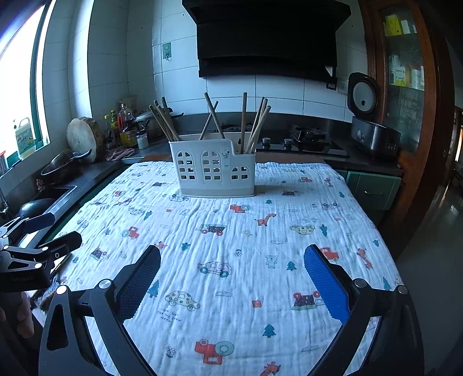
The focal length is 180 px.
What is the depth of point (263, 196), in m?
0.432
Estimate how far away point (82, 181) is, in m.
0.633
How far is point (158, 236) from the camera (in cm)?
32.5
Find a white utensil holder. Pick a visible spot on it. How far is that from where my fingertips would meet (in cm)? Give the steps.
Where the fingertips would meet: at (232, 246), depth ≈ 12.9 cm
White utensil holder: at (211, 169), depth ≈ 39.6 cm
Ahead = object depth − fingertip depth = 39.6 − 12.9 = 26.7 cm
Right of the fingertips ≈ -4.4 cm
Down from the fingertips ≈ -9.9 cm
Total distance = √(ahead² + right² + down²) = √(26.7² + (-4.4)² + (-9.9)²) = 28.8 cm
